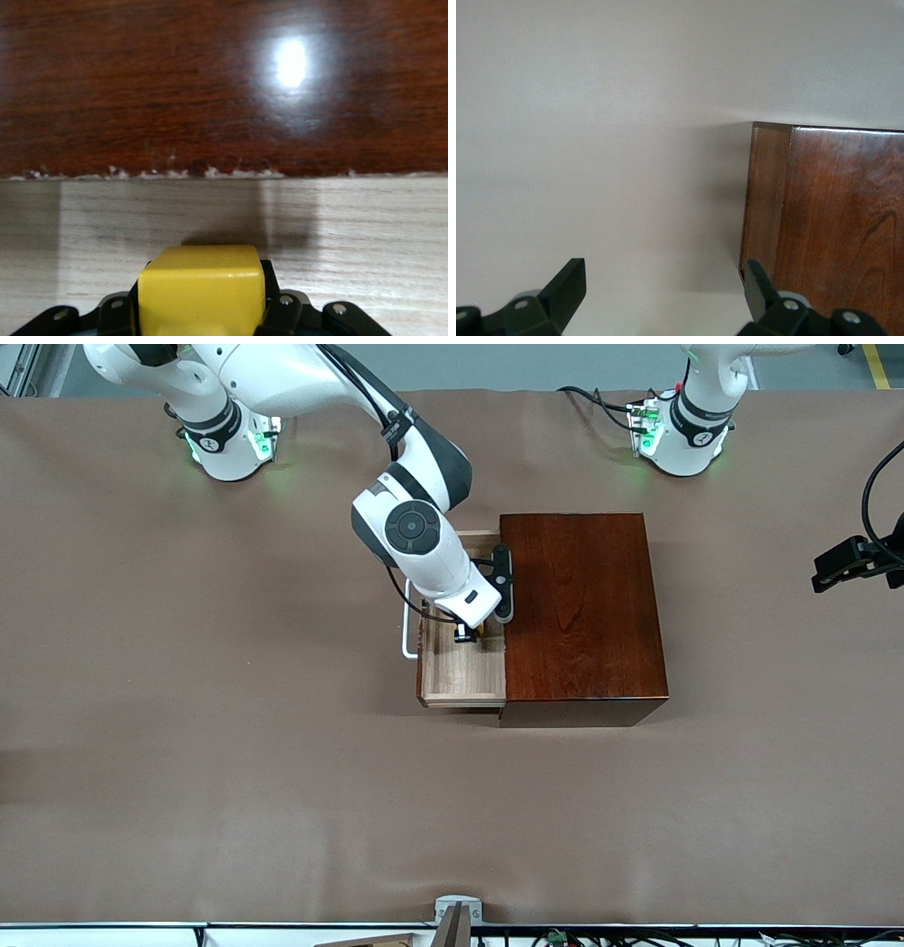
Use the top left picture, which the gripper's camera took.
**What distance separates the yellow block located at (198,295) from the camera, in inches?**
4.5 inches

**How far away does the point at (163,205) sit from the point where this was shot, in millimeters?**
168 millimeters

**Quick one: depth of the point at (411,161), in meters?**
0.074 meters

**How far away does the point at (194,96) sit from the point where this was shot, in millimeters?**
81 millimeters

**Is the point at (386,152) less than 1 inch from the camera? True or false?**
false

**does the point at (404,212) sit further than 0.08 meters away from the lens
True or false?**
true

